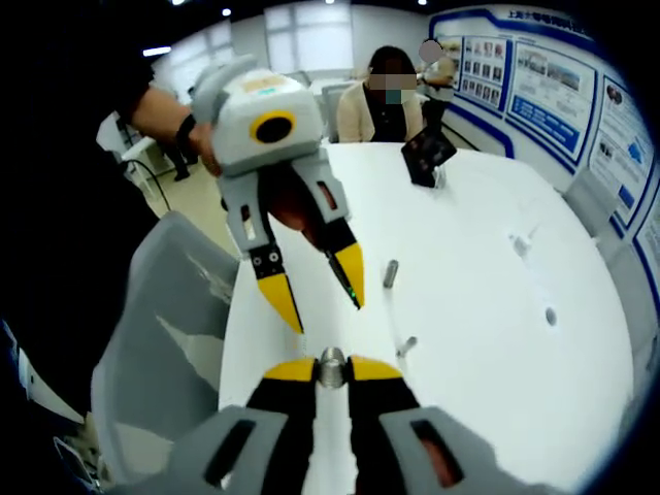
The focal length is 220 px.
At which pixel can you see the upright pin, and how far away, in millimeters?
(391, 273), 298 millimeters

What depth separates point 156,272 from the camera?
0.239m

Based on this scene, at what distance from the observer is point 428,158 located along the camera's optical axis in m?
0.480

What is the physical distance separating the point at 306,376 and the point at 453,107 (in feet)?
13.273

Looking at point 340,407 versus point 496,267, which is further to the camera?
point 496,267

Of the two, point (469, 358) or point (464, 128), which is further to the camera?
point (464, 128)

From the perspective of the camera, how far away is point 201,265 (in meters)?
0.323

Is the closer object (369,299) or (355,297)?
(355,297)

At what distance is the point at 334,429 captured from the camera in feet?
0.664

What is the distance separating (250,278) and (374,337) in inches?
8.85

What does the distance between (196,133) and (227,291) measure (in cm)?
28.7

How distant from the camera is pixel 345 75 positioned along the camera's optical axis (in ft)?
10.026

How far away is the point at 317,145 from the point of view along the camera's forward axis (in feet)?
0.477

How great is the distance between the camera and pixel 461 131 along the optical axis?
2576 millimetres

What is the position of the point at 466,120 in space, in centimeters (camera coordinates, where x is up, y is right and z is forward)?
(205.4, 202.0, 235.2)

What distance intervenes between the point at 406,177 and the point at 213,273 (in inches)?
19.91

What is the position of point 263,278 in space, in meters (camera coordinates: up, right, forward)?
(-0.016, -0.047, 0.141)

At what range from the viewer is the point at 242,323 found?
0.983 feet

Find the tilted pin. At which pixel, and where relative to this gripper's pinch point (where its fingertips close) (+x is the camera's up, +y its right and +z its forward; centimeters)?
(406, 345), offset (-4.3, 8.1, 10.0)
